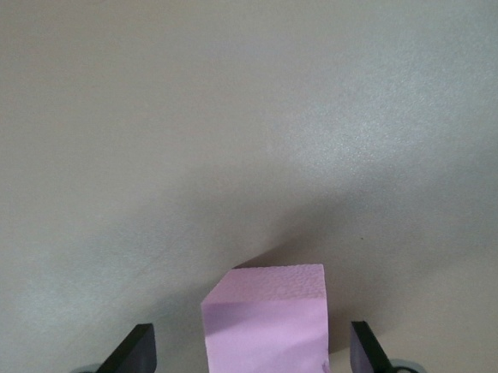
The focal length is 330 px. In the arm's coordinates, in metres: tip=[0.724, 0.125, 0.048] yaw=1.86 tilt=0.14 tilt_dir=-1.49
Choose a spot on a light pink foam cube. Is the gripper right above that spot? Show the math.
Light pink foam cube: at (267, 343)
Going straight down, the gripper lands at: (253, 327)
Error right in the picture ~ 0.009 m
Error up in the picture ~ -0.001 m
Picture right, in the arm's axes = (cos(yaw), sin(yaw)) = (cos(1.86), sin(1.86)) = (-0.285, 0.958)
Picture up, in the arm's axes = (-sin(yaw), cos(yaw)) = (-0.958, -0.285)
Move = error right * picture right + error up * picture up = 0.009 * (-0.285, 0.958) + (-0.001) * (-0.958, -0.285) = (-0.002, 0.009) m
Goal = tip + move = (0.724, 0.125) + (-0.002, 0.009) = (0.722, 0.134) m
Length of the move = sqrt((-0.002)**2 + 0.009**2) = 0.009 m
Lined up (within 0.02 m)? 0.009 < 0.02, so yes
